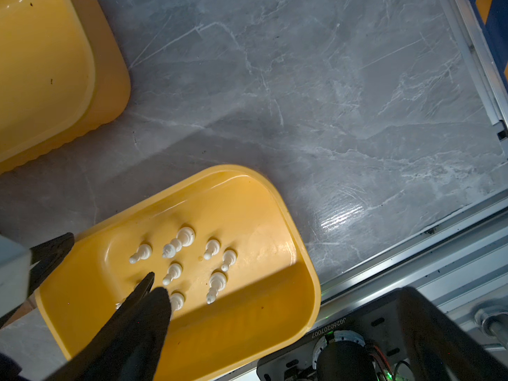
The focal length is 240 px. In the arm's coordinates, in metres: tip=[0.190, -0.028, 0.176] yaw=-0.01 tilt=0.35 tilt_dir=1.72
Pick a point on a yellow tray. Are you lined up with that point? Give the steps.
Yellow tray: pixel (226, 201)
Where the gripper would land: (287, 214)
Error right in the image ~ -0.069 m
Error up in the image ~ -0.007 m (measured parallel to the ground, though from here the point appears above the landing spot)
Image right, in the arm's axes = (cos(yaw), sin(yaw)) = (cos(-0.01), sin(-0.01)) = (1.000, -0.010)
Image up, in the arm's axes = (-sin(yaw), cos(yaw)) = (0.010, 1.000)
Move = error right * image right + error up * image up = -0.069 * (1.000, -0.010) + (-0.007) * (0.010, 1.000) = (-0.069, -0.006) m
Goal = tip + move = (0.190, -0.028) + (-0.069, -0.006) = (0.121, -0.034) m
Length of the move = sqrt((-0.069)**2 + (-0.006)**2) = 0.069 m
Lined up (within 0.02 m)? 0.069 >= 0.02, so no
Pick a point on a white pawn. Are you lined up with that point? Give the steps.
White pawn: pixel (175, 268)
Where the gripper would land: (287, 214)
Error right in the image ~ -0.127 m
Error up in the image ~ -0.078 m
Image right, in the arm's axes = (cos(yaw), sin(yaw)) = (cos(-0.01), sin(-0.01)) = (1.000, -0.010)
Image up, in the arm's axes = (-sin(yaw), cos(yaw)) = (0.010, 1.000)
Move = error right * image right + error up * image up = -0.127 * (1.000, -0.010) + (-0.078) * (0.010, 1.000) = (-0.128, -0.077) m
Goal = tip + move = (0.190, -0.028) + (-0.128, -0.077) = (0.062, -0.105) m
Length of the move = sqrt((-0.128)**2 + (-0.077)**2) = 0.149 m
Lined up (within 0.02 m)? 0.149 >= 0.02, so no
